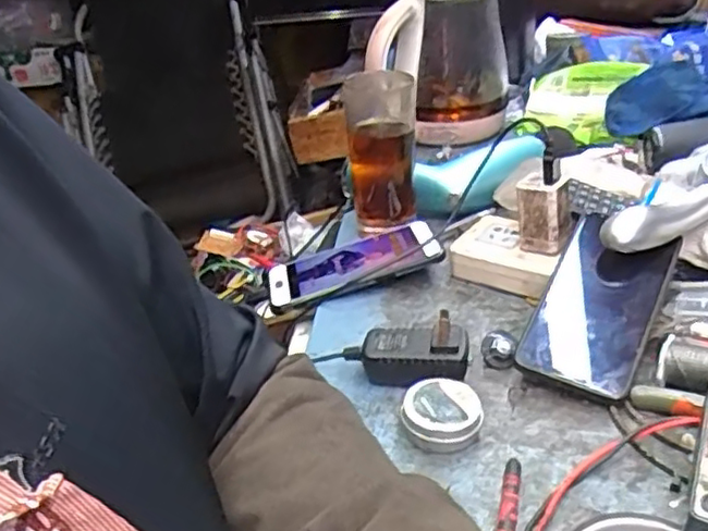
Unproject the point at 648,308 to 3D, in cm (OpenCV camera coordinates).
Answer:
(20.8, 3.0, 51.5)

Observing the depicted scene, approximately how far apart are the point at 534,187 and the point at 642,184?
12.7cm

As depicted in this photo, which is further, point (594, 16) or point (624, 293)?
point (594, 16)

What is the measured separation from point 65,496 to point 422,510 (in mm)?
140

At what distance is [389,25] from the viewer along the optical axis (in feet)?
2.899

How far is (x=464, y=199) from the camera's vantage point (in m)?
0.717

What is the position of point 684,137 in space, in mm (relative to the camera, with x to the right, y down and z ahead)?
(325, -126, 715)

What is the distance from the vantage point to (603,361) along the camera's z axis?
1.625 feet

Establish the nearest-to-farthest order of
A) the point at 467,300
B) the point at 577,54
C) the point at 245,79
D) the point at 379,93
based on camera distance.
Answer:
the point at 467,300 < the point at 379,93 < the point at 577,54 < the point at 245,79

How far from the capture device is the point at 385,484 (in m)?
0.306

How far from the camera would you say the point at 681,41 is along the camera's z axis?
942 mm

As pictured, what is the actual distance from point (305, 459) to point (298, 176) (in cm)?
186.8

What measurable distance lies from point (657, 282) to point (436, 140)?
439 mm

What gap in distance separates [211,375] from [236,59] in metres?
1.890

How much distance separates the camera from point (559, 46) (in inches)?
42.16

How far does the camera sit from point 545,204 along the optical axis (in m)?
0.574

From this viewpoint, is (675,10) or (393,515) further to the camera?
(675,10)

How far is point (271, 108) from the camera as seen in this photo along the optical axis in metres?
2.044

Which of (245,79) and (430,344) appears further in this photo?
(245,79)

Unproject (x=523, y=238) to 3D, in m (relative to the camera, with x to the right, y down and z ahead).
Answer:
(0.141, -0.022, 0.608)

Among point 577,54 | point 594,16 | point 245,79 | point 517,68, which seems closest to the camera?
point 577,54

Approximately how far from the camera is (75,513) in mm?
215

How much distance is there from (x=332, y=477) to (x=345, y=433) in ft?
0.099
